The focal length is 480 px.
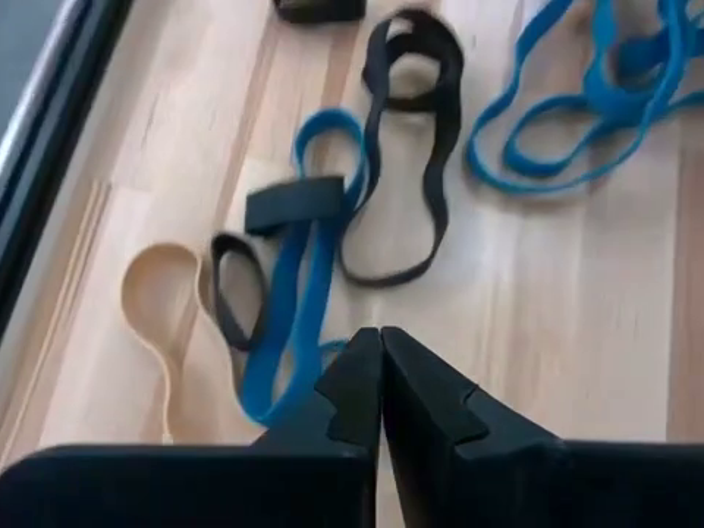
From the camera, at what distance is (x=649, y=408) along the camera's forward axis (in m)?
0.21

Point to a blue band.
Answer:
(295, 310)

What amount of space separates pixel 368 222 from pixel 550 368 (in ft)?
0.36

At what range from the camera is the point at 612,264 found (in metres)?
0.23

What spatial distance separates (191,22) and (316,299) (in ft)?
0.62

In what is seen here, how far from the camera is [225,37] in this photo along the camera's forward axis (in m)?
0.28

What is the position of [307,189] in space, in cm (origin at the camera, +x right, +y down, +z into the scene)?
(-2.1, -3.4, 21.7)

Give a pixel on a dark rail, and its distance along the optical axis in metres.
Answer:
(2, 250), 0.229 metres

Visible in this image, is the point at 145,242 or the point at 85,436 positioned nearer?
the point at 85,436

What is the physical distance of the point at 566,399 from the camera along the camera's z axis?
216mm

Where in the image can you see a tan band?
[154,295]

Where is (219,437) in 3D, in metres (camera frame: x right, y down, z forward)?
(-0.061, 0.080, 0.216)

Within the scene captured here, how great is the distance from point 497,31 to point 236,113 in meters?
0.15

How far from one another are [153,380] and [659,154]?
277 millimetres

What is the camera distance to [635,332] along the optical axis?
0.22 m

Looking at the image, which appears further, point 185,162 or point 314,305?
point 185,162

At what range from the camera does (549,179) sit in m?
0.24

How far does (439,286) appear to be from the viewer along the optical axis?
23.2 cm

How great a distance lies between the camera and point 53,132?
246 millimetres
